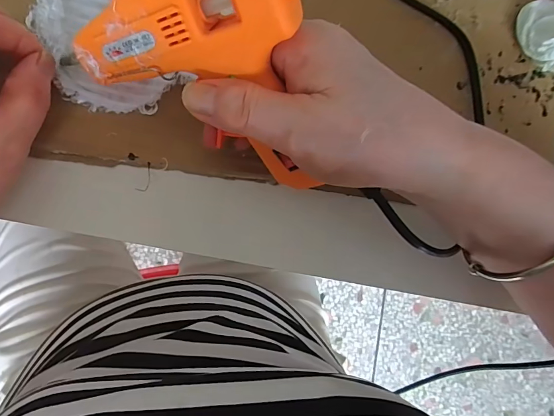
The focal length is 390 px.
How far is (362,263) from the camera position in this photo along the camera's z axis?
1.007ft

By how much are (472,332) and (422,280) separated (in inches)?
42.17

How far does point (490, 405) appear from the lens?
4.009 feet

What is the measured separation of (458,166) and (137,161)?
0.163m

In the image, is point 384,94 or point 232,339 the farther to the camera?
point 232,339

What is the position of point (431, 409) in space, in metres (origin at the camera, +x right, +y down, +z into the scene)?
(0.418, 0.560, 1.157)

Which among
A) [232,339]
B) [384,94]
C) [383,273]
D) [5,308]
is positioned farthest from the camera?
[5,308]

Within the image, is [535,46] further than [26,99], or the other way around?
[535,46]

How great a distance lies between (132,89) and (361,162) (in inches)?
5.43

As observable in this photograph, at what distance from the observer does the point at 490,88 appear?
28.1 cm

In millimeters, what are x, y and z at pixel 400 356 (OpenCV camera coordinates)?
(334, 414, 1144)

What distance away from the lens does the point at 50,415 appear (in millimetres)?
152

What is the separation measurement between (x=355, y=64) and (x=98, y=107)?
0.139 metres

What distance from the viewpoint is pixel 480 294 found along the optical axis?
25.2cm

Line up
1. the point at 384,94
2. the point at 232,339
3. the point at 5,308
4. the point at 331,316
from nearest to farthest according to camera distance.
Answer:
the point at 384,94
the point at 232,339
the point at 5,308
the point at 331,316

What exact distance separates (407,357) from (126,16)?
1186 mm

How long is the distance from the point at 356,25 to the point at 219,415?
0.240 meters

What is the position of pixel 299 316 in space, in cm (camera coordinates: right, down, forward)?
(1.8, 10.1, 36.8)

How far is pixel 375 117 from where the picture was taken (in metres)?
0.154

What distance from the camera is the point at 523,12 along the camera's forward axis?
28.3 centimetres

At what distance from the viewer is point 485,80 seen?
279mm

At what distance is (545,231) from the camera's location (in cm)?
18.4

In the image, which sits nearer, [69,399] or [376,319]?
[69,399]
